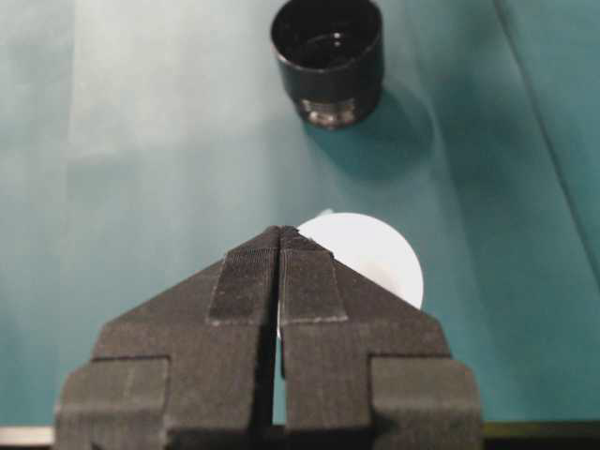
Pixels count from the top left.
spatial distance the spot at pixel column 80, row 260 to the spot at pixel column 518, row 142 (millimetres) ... 302
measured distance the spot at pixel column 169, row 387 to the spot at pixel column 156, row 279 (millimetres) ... 330
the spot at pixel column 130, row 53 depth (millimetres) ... 481
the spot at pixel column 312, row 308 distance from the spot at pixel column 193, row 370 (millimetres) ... 22
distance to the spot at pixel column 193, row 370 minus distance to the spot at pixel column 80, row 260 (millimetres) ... -334
